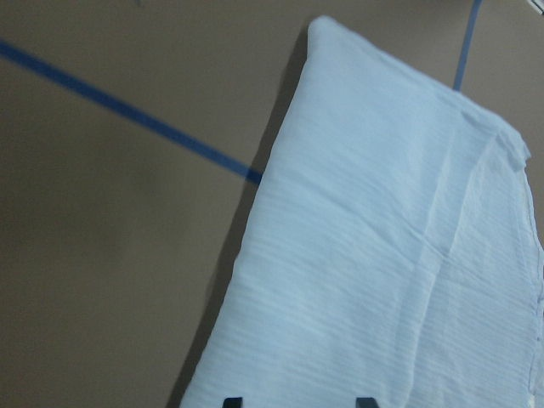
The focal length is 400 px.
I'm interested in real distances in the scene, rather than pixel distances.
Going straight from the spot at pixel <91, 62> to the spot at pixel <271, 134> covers 129mm.
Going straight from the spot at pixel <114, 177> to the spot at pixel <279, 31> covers 175mm.
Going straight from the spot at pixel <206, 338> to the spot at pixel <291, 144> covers 154mm.
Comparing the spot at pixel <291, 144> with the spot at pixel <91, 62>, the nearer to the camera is the spot at pixel <91, 62>.
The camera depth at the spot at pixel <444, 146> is 384mm.
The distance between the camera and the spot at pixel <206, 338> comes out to 257mm.
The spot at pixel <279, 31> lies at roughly 316mm from the camera.
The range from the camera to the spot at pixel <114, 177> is 245mm.
